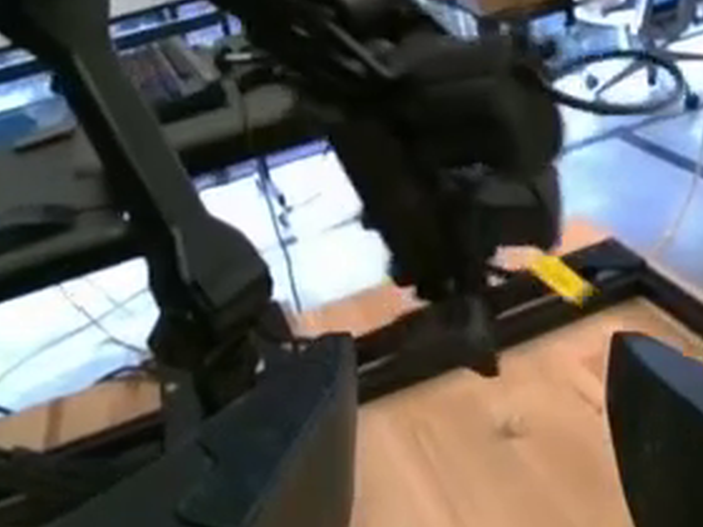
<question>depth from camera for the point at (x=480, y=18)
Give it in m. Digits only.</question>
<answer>2.30</answer>
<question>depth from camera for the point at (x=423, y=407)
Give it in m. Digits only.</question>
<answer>0.66</answer>
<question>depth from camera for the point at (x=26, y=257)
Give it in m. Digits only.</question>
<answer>0.98</answer>
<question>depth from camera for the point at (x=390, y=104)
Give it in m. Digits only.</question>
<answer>0.42</answer>
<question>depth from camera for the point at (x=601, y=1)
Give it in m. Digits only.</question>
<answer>2.30</answer>
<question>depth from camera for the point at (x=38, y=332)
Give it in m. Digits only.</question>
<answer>2.82</answer>
